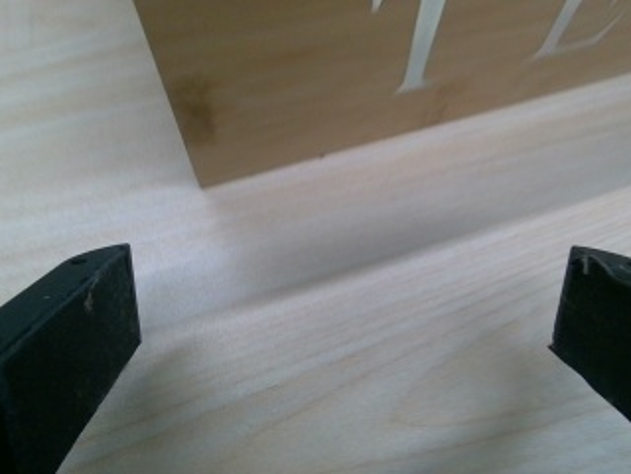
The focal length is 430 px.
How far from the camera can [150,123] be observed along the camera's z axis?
0.454ft

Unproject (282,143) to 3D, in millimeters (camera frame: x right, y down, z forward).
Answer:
(-9, -26, 119)

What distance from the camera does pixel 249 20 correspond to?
8.5cm

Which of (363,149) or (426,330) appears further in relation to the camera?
(363,149)

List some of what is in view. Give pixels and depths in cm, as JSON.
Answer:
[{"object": "box", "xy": [403, 68], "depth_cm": 11.1}]

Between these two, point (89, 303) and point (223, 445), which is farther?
point (223, 445)

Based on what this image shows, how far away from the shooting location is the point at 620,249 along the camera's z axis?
0.12 m

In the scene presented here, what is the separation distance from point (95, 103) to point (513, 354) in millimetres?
147

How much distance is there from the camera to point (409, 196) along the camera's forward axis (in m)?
0.12

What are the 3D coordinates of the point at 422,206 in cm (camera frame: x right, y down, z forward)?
(3.1, -0.9, 12.3)

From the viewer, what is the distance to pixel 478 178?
0.421 feet

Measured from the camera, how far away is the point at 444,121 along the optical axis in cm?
13.7

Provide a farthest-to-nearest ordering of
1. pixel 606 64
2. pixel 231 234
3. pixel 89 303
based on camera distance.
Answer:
pixel 606 64, pixel 231 234, pixel 89 303

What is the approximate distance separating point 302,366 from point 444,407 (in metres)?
0.03

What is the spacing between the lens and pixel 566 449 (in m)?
0.09

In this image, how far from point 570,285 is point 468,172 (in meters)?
0.05

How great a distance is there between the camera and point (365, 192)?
0.12m
